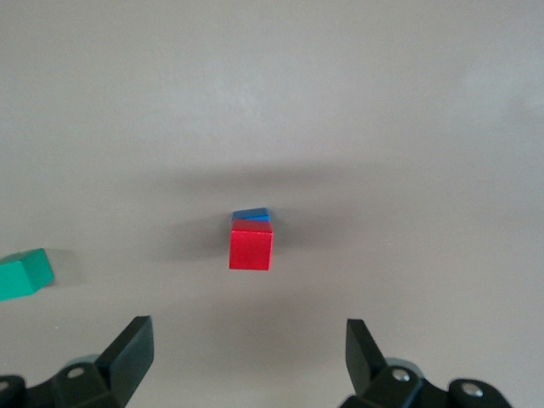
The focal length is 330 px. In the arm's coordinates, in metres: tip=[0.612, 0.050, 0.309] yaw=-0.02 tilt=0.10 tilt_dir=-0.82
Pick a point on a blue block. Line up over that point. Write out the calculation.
Blue block: at (256, 214)
Spot straight below the gripper: (249, 207)
Offset right in the image ≈ 0.009 m
Offset up in the image ≈ -0.005 m
Image right, in the arm's axes = (cos(yaw), sin(yaw)) = (cos(-0.02), sin(-0.02)) = (1.000, -0.020)
Image up, in the arm's axes = (-sin(yaw), cos(yaw)) = (0.020, 1.000)
Move = offset right * image right + offset up * image up = 0.009 * (1.000, -0.020) + (-0.005) * (0.020, 1.000) = (0.009, -0.005) m
Goal = tip + move = (0.612, 0.050) + (0.009, -0.005) = (0.621, 0.045) m
Length of the move = sqrt(0.009^2 + (-0.005)^2) = 0.010 m
Lined up to begin with (within 0.02 m)? 0.010 < 0.02, so yes
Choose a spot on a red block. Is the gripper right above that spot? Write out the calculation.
Red block: at (252, 237)
Spot straight below the gripper: (249, 207)
Offset right in the image ≈ 0.002 m
Offset up in the image ≈ -0.018 m
Image right, in the arm's axes = (cos(yaw), sin(yaw)) = (cos(-0.02), sin(-0.02)) = (1.000, -0.020)
Image up, in the arm's axes = (-sin(yaw), cos(yaw)) = (0.020, 1.000)
Move = offset right * image right + offset up * image up = 0.002 * (1.000, -0.020) + (-0.018) * (0.020, 1.000) = (0.002, -0.018) m
Goal = tip + move = (0.612, 0.050) + (0.002, -0.018) = (0.614, 0.032) m
Length of the move = sqrt(0.002^2 + (-0.018)^2) = 0.018 m
Lined up (within 0.02 m)? 0.018 < 0.02, so yes
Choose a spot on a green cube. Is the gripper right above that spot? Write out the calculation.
Green cube: at (25, 271)
Spot straight below the gripper: (249, 207)
Offset right in the image ≈ -0.292 m
Offset up in the image ≈ -0.069 m
Image right, in the arm's axes = (cos(yaw), sin(yaw)) = (cos(-0.02), sin(-0.02)) = (1.000, -0.020)
Image up, in the arm's axes = (-sin(yaw), cos(yaw)) = (0.020, 1.000)
Move = offset right * image right + offset up * image up = -0.292 * (1.000, -0.020) + (-0.069) * (0.020, 1.000) = (-0.293, -0.063) m
Goal = tip + move = (0.612, 0.050) + (-0.293, -0.063) = (0.319, -0.013) m
Length of the move = sqrt((-0.293)^2 + (-0.063)^2) = 0.300 m
Lined up (within 0.02 m)? 0.300 >= 0.02, so no
